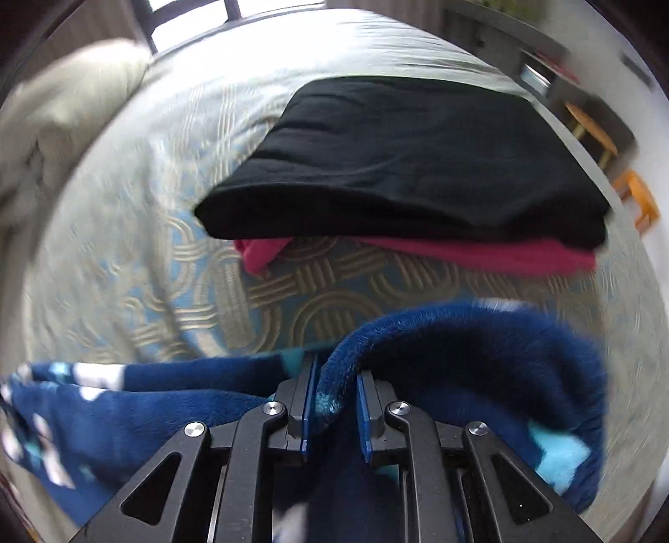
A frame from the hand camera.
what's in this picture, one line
A wide-angle view of a gripper working with fabric on a bed, with folded cloth lying nearby.
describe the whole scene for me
A two-jawed gripper is over a bed, with fuzzy blue fabric bunched up around its jaws. Further up the bed there's a folded black cloth lying on a pink one, and a pale pillow or bedding sits at the left. Part of a window shows at the top, and some wooden furniture is at the upper right.
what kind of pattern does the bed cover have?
It has a pattern of interlaced curved and straight striped bands in tan and blue.
Tell me the distance from the viewpoint to the point near (460,355). Use m. Just the number.
0.102
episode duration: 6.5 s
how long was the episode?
The episode was 6.5 s long.
